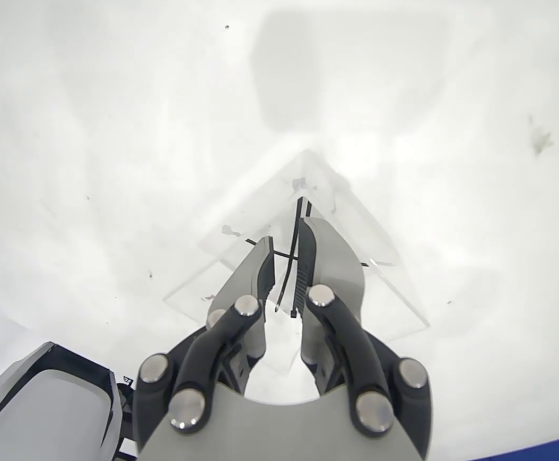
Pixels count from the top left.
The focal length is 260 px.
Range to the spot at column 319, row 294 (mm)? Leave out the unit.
87
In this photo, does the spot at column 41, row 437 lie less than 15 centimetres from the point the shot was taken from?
Nope.
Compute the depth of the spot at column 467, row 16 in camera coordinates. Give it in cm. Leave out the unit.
8.0
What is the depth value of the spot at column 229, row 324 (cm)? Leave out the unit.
7.9
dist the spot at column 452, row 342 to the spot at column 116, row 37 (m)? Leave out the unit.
0.259
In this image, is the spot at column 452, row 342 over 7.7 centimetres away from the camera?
Yep.
